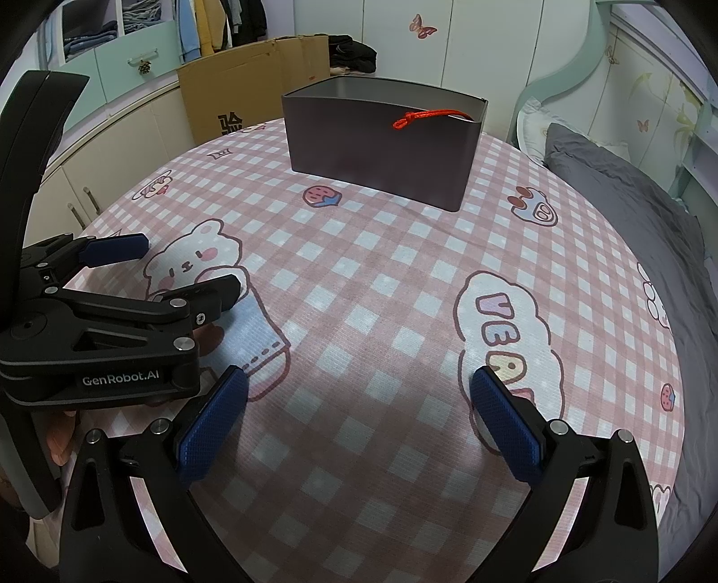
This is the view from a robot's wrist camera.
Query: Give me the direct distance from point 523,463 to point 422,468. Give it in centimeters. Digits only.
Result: 4.1
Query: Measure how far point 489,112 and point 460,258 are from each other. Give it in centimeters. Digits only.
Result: 132.6
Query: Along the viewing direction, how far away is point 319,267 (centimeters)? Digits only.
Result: 14.8
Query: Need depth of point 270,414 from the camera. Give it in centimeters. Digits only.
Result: 10.2
